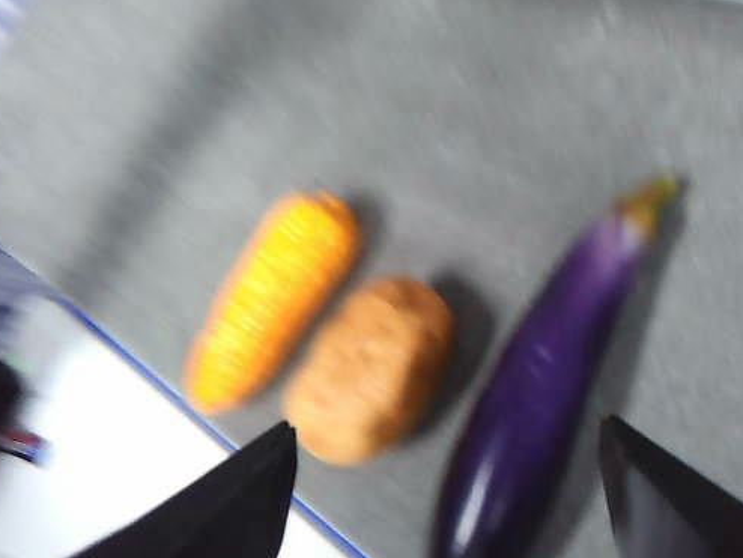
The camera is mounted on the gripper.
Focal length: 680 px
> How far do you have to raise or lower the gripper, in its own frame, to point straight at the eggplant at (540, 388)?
7.0 centimetres down
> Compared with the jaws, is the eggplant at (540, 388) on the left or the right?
Right
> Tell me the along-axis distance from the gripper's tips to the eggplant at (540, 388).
13.7 centimetres
